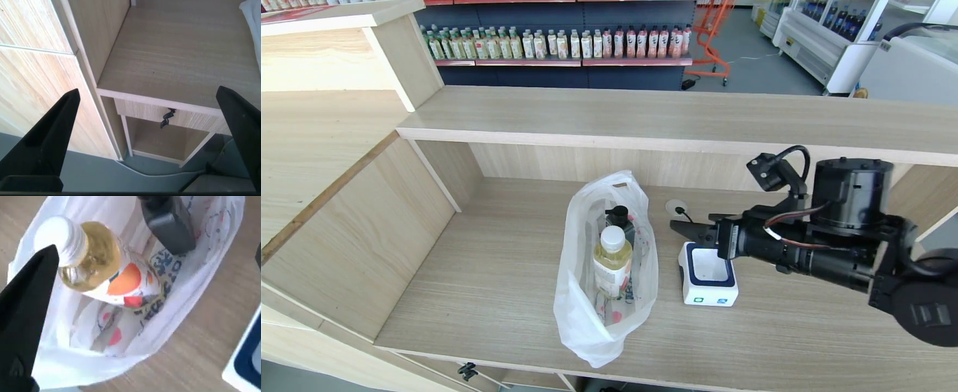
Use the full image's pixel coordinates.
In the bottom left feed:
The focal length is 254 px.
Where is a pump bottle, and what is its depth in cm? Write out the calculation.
Position in the image: (158, 208)
Opposite edges: (143, 217), (178, 196)
Apparent size = sqrt((178 - 143)**2 + (217 - 196)**2) = 41 px
True size ~ 4.4 cm
Depth = focal length * true size / apparent size = 254 * 4.4 / 41 = 27.3 cm
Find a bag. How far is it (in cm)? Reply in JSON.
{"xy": [74, 352], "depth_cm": 30.4}
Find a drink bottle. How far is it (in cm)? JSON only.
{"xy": [97, 267], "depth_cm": 22.0}
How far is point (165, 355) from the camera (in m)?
0.315
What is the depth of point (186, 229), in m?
0.294
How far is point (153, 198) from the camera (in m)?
0.249
